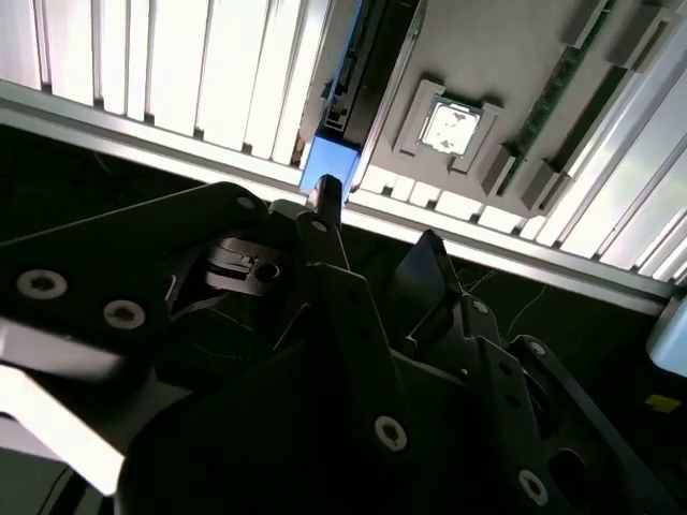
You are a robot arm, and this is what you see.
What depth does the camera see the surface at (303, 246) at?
106 millimeters

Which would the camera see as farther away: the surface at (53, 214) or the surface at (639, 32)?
the surface at (53, 214)

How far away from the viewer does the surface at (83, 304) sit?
64 millimeters

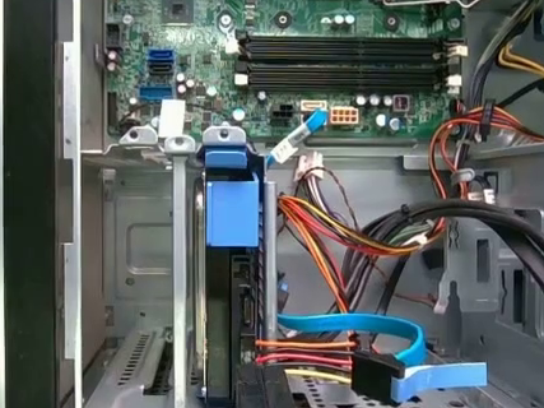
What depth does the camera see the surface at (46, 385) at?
179 millimeters

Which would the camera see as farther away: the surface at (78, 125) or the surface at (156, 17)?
the surface at (156, 17)

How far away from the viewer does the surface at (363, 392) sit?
168 millimeters

